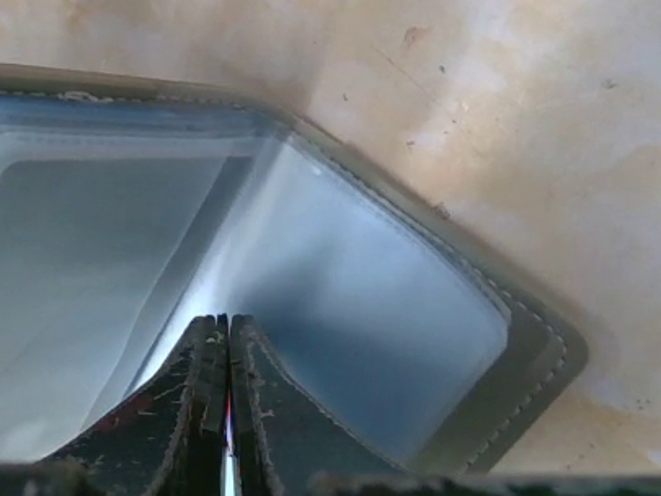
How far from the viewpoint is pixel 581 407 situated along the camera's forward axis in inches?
5.07

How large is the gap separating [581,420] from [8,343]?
10.0cm

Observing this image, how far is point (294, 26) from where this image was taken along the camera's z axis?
0.14 meters

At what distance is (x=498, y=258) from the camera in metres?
0.13

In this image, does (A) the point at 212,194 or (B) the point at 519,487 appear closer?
(B) the point at 519,487

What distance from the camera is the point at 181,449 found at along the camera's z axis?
7.8 cm

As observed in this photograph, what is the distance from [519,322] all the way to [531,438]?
22 mm

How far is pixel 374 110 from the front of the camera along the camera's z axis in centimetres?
13.4

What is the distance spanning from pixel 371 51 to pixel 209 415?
0.243 feet

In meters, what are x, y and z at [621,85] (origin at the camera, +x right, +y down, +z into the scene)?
(0.045, -0.026, 0.116)

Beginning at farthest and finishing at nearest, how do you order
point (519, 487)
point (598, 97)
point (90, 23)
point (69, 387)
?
1. point (90, 23)
2. point (69, 387)
3. point (598, 97)
4. point (519, 487)

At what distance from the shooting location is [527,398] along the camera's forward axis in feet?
0.43

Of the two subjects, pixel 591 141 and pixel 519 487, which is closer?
pixel 519 487

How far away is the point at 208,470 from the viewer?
71 millimetres

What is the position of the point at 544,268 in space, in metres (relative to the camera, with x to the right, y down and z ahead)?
(0.036, 0.003, 0.127)

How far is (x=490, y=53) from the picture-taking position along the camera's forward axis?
123mm

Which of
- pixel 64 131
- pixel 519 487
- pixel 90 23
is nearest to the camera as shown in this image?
pixel 519 487

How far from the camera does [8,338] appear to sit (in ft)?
0.38

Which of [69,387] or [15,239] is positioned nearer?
[15,239]

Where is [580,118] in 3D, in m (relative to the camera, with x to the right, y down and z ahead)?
(0.040, -0.021, 0.119)

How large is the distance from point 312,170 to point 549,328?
0.05 m

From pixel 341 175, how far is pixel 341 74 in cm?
1.9

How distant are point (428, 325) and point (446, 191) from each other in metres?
0.03
